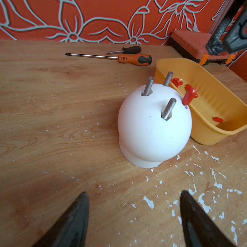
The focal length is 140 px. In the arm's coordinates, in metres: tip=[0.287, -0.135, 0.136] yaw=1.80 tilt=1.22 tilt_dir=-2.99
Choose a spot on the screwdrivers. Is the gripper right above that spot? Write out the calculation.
Screwdrivers: at (134, 59)
Where the gripper would land: (113, 225)
Error right in the picture ≈ 0.024 m
Error up in the picture ≈ 0.394 m
Picture right, in the arm's axes = (cos(yaw), sin(yaw)) = (cos(1.80), sin(1.80)) = (-0.227, 0.974)
Picture up, in the arm's axes = (-sin(yaw), cos(yaw)) = (-0.974, -0.227)
Move = error right * picture right + error up * picture up = 0.024 * (-0.227, 0.974) + 0.394 * (-0.974, -0.227) = (-0.389, -0.066) m
New position = tip + move = (0.287, -0.135) + (-0.389, -0.066) = (-0.102, -0.201) m
Length of the move = sqrt((-0.389)^2 + (-0.066)^2) = 0.395 m
Lined up (within 0.02 m)? 0.395 >= 0.02, so no
